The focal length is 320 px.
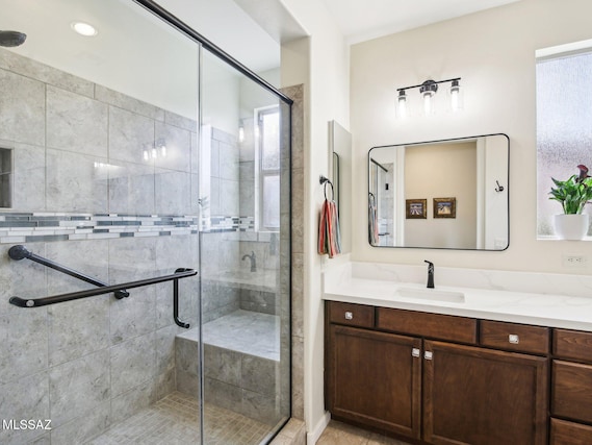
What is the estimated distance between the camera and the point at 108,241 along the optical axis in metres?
1.61

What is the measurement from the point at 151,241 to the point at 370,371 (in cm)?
152

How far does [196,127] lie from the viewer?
5.65ft

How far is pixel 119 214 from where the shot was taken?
1663 mm

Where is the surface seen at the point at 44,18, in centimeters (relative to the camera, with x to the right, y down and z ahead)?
(-109, -88, 137)

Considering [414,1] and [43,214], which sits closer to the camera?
[43,214]

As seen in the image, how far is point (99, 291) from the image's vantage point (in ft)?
4.24

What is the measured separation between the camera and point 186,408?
176 cm

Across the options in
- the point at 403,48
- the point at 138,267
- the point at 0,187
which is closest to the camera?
the point at 0,187

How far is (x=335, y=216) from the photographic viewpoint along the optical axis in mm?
2116

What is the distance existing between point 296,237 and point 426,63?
167cm

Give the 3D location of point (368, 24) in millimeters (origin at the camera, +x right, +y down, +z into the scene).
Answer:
(550, -1495, 2415)

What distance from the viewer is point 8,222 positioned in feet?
4.42

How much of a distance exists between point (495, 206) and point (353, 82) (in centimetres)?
145

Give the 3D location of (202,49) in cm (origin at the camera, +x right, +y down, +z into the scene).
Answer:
(-45, -83, 153)

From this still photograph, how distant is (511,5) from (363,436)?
3.02 m

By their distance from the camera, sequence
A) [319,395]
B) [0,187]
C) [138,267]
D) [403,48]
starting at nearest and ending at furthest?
[0,187]
[138,267]
[319,395]
[403,48]

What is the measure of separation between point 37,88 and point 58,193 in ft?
1.60

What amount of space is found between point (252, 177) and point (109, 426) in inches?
62.4

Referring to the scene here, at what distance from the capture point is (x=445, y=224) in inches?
93.1

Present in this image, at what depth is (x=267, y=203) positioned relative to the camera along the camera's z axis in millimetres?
1972
